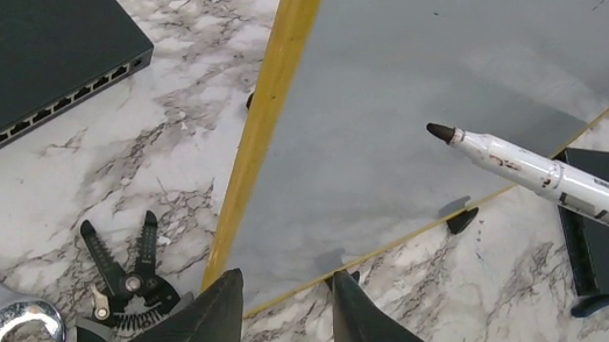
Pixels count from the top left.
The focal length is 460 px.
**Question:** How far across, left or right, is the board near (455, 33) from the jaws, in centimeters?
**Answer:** 4.9 centimeters right

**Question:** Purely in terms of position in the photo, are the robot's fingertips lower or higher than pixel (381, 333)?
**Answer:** higher

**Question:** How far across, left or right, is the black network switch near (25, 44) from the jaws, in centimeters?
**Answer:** 16.6 centimeters left

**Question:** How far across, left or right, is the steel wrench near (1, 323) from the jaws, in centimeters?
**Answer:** 16.5 centimeters left

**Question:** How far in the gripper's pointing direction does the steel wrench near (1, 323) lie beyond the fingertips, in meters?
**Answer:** 0.038 meters

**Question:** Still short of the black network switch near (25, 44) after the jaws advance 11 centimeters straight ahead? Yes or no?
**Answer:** yes

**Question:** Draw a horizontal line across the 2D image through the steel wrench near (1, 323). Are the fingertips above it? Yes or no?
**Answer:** yes

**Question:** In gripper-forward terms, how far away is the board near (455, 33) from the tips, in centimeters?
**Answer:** 4.4 centimeters

